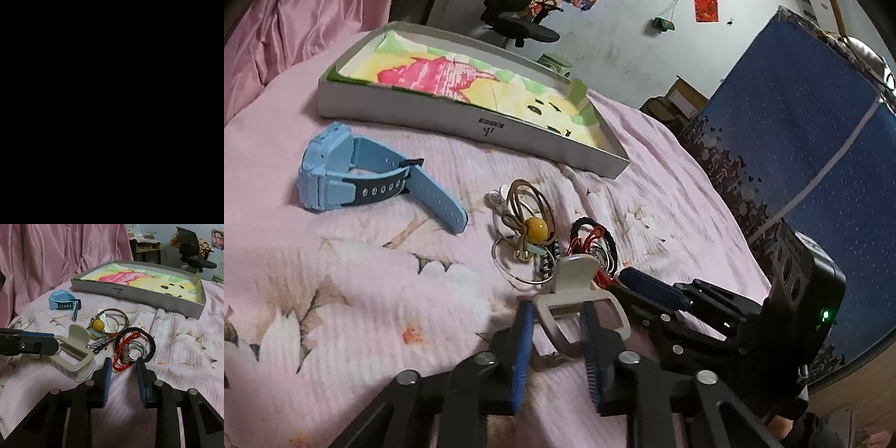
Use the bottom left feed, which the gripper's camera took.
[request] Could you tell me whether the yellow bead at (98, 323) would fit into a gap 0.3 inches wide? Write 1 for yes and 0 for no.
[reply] 0
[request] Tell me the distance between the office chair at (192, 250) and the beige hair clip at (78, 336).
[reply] 71.2 inches
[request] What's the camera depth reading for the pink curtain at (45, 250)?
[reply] 14.1 inches
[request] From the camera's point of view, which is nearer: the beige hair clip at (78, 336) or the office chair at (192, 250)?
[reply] the beige hair clip
